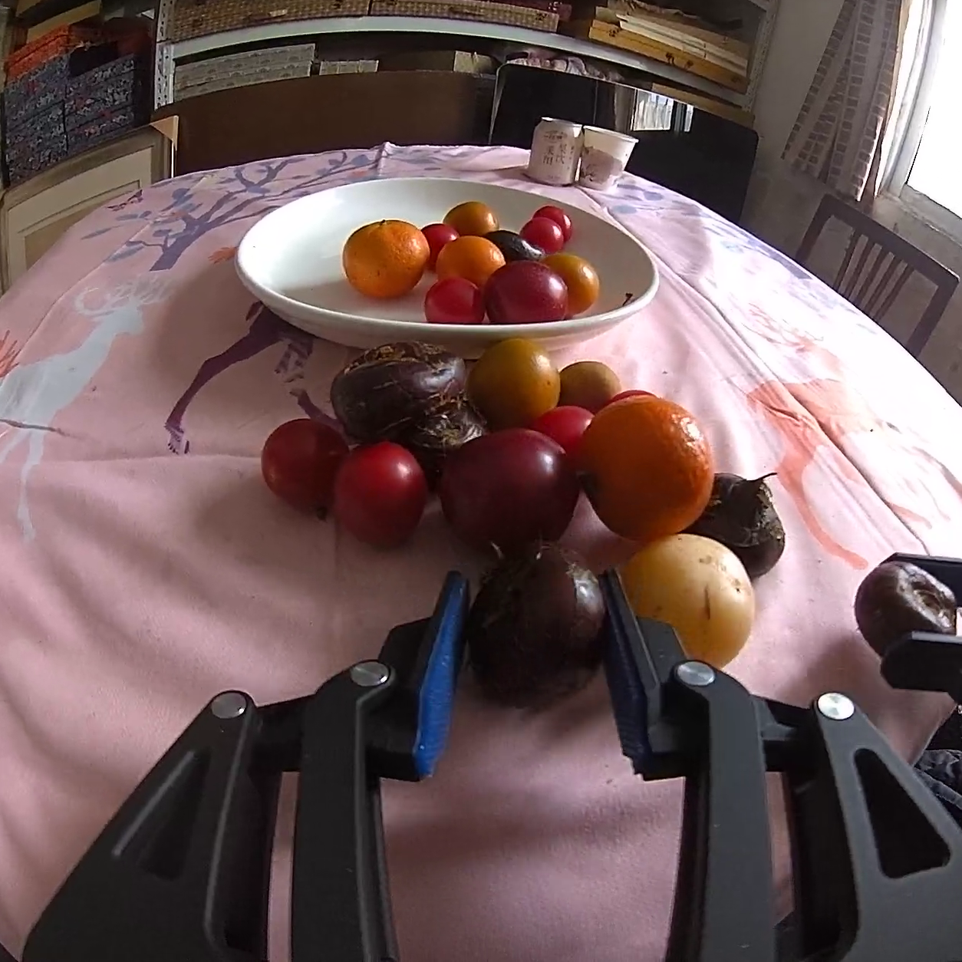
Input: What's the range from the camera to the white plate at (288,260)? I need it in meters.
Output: Approx. 0.246 meters
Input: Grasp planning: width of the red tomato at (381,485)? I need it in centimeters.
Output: Approx. 2.8 centimeters
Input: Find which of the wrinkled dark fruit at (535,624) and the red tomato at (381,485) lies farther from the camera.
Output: The red tomato
